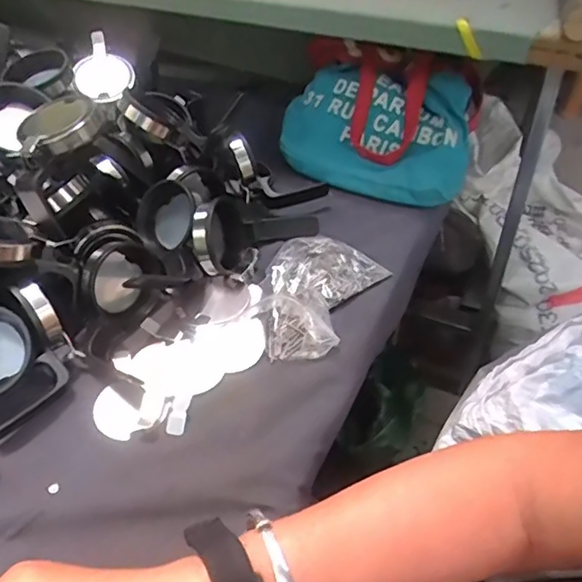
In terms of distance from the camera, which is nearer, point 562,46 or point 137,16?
point 562,46

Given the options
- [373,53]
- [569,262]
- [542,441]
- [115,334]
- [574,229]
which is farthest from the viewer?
[574,229]

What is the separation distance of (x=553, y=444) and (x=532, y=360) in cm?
28.6

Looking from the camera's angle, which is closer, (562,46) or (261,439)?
(261,439)

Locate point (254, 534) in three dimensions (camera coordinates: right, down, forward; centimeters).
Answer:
(-1.9, 12.8, 30.4)

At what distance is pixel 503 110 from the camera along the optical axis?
38.46 inches

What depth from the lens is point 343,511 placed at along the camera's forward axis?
31.8 cm

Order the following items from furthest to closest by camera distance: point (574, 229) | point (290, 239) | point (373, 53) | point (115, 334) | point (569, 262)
point (574, 229)
point (569, 262)
point (373, 53)
point (290, 239)
point (115, 334)

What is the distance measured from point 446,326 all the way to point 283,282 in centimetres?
49.5

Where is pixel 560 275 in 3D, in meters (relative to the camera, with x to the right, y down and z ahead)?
(0.439, -0.026, 0.941)

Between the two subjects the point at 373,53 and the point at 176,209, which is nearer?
the point at 176,209

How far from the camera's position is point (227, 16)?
2.080ft

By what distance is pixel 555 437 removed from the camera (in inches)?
13.18

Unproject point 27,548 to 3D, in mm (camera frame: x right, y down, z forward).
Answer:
(-171, 167, 375)

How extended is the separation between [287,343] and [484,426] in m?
0.178

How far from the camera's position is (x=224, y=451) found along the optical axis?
1.392 feet

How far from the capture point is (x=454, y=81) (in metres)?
0.611

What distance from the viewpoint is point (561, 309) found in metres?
0.943

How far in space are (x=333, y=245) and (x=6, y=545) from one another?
1.211ft

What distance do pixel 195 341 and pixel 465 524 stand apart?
0.866 ft

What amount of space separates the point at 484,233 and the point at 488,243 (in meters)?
0.016

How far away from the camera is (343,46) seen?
25.99 inches

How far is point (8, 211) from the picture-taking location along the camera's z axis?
1.674 ft
